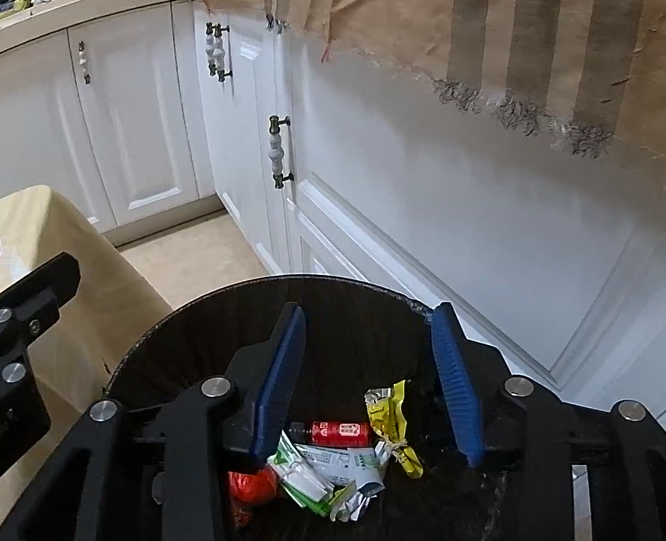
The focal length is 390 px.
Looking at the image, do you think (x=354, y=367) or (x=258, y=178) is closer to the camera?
(x=354, y=367)

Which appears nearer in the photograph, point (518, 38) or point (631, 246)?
point (518, 38)

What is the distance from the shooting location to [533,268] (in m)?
0.259

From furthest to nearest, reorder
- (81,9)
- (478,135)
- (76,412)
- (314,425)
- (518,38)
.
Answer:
(81,9), (314,425), (478,135), (76,412), (518,38)

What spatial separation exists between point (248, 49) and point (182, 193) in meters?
0.719

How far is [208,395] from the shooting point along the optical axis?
0.260 feet

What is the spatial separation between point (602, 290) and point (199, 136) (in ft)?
3.669

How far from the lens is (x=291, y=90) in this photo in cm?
47.9

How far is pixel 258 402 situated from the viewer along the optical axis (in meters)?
0.080

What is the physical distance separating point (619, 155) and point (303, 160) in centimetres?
44.5

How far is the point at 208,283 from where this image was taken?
1.076 m

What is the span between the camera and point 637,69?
109 mm

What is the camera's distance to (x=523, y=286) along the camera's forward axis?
0.276 metres

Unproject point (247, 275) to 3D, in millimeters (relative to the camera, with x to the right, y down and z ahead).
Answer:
(-245, 17, 1086)

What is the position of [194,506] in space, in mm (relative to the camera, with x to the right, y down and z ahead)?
(-23, 39, 52)

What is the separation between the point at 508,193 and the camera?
25.3 cm

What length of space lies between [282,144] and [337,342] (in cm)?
33.6
